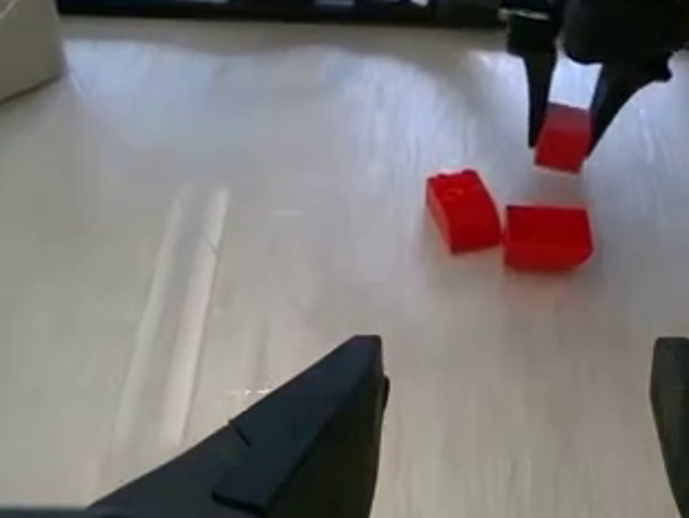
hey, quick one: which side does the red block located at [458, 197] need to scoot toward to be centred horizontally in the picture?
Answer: Left
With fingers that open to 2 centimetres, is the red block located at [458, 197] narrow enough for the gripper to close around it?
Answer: No
